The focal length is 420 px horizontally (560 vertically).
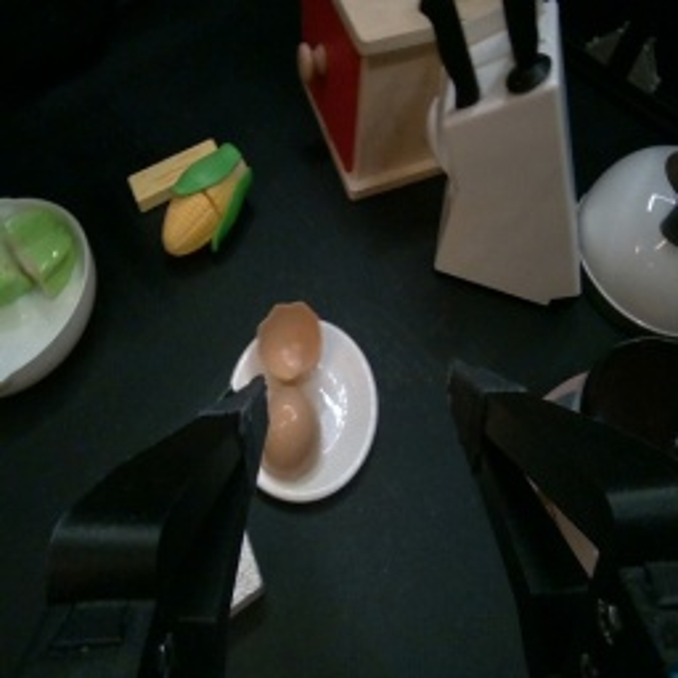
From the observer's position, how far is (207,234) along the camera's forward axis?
31.7 centimetres

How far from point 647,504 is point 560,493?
0.016 meters

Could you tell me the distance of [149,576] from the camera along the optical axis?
2.71 inches

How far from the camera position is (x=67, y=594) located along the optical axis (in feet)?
0.226

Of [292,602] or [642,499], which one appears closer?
[642,499]

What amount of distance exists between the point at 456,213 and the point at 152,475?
246mm

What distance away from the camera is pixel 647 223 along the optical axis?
0.284 meters

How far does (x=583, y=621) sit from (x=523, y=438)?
0.030 metres

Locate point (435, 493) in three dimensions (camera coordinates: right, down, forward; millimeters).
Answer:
(59, 74, 261)

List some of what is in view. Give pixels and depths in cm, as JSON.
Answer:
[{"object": "plate", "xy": [361, 425], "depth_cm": 27.3}]

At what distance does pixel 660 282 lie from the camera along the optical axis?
285 millimetres

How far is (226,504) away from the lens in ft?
0.379

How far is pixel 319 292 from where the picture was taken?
12.62 inches

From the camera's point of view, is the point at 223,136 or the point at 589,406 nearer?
the point at 589,406

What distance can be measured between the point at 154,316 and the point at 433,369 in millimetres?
205

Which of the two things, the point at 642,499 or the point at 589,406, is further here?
the point at 589,406

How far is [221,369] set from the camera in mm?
291

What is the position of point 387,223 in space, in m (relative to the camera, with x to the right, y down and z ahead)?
(0.040, -0.072, 0.354)
